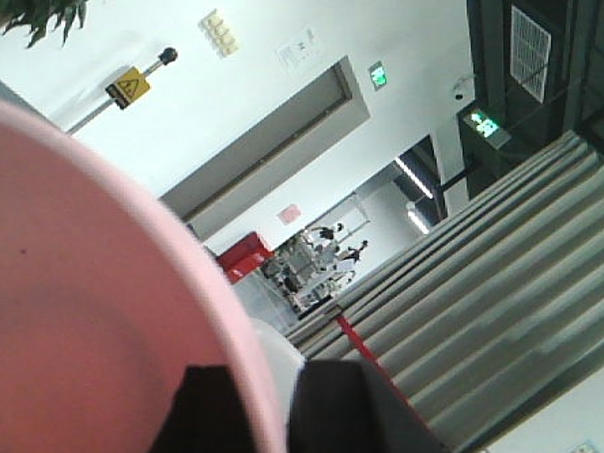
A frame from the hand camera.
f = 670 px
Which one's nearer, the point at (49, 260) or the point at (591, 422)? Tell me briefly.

Looks like the point at (49, 260).

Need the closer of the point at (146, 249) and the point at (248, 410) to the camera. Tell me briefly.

It looks like the point at (248, 410) is nearer.

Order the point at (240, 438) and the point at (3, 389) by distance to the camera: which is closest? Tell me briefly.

Pretty sure it's the point at (240, 438).

